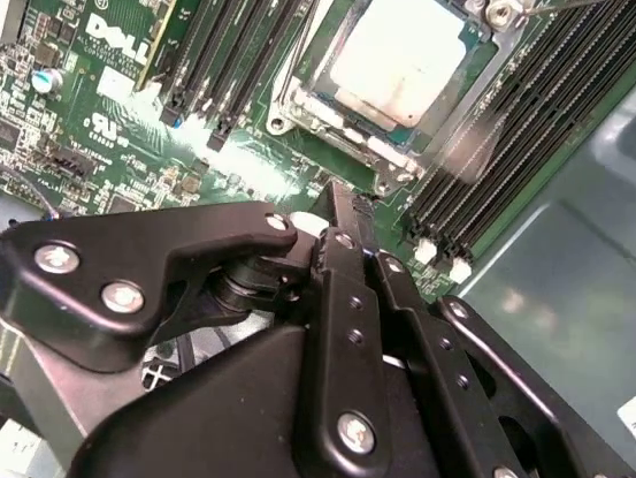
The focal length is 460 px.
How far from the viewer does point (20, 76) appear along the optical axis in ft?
0.612

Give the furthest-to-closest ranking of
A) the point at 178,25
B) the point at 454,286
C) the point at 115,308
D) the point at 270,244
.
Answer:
the point at 454,286 → the point at 178,25 → the point at 270,244 → the point at 115,308

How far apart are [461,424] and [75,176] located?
199 mm

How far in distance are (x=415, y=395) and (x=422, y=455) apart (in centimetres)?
1.4

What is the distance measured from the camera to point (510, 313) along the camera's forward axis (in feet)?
0.642

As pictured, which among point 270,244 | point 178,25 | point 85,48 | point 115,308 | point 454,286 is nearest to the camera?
point 115,308

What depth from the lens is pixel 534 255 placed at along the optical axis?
200 mm

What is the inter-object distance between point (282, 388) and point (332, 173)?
145 mm

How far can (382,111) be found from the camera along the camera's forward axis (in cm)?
18.7

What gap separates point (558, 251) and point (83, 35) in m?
0.212

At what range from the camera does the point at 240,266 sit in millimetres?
107

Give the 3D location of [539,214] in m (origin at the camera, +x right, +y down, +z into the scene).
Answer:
(0.101, -0.011, 0.208)

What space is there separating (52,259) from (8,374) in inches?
0.81

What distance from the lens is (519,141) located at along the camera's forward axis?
19.8 cm

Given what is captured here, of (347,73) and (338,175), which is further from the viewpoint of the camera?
(338,175)

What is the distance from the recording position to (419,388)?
0.088 metres

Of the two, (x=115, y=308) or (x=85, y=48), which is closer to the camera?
(x=115, y=308)

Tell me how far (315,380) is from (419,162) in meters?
0.150

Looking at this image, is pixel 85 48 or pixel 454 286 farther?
pixel 454 286

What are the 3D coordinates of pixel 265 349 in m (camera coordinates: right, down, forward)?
(-0.009, 0.019, 0.079)

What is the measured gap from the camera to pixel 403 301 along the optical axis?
0.370 feet

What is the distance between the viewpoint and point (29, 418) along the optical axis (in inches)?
2.89

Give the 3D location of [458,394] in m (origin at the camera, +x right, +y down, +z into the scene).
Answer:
(0.025, 0.028, 0.082)
